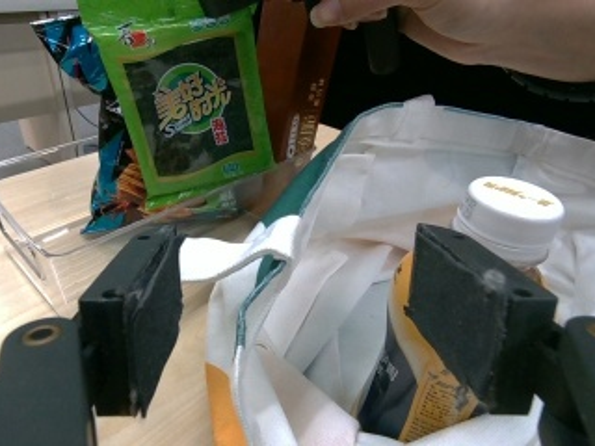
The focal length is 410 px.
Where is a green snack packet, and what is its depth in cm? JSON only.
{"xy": [177, 54], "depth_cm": 27.9}
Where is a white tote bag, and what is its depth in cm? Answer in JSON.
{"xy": [298, 301], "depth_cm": 30.3}
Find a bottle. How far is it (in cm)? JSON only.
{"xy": [508, 214], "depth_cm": 12.7}
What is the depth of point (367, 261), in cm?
34.0
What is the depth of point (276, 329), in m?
0.282
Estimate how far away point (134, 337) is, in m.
0.069
